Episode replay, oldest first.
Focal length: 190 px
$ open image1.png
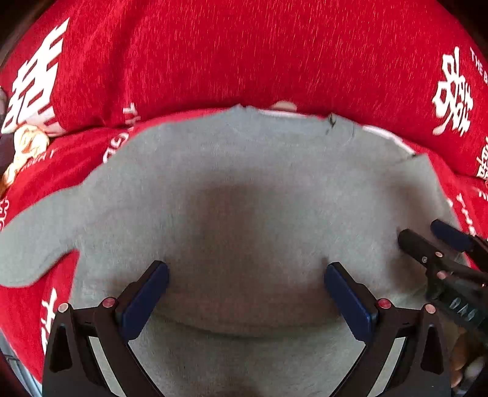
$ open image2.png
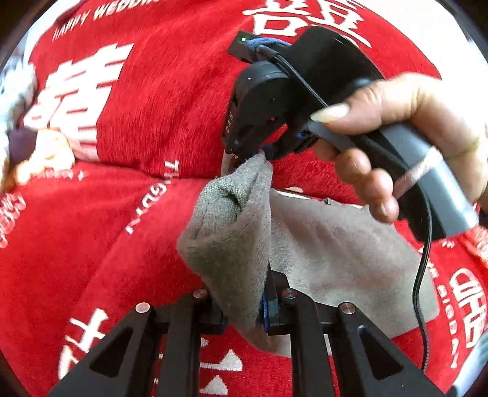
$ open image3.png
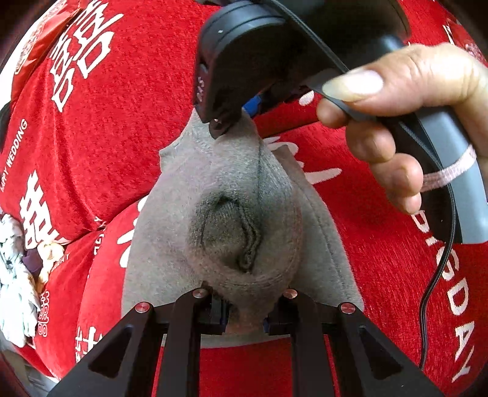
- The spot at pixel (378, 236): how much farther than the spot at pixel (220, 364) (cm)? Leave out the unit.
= 2.4
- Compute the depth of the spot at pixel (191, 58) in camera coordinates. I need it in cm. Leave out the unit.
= 20.9
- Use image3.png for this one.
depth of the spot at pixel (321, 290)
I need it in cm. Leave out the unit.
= 11.9
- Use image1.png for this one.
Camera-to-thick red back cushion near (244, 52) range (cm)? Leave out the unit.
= 16.7
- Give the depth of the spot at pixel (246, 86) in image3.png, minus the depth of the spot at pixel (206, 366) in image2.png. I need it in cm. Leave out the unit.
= -3.1
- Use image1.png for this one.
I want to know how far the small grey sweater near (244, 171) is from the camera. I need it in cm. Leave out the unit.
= 16.6
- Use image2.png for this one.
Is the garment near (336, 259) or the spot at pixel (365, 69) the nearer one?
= spot at pixel (365, 69)
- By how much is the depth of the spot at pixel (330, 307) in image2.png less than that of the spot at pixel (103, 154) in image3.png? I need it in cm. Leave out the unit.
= 19.9
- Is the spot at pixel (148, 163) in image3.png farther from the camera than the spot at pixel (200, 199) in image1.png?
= yes
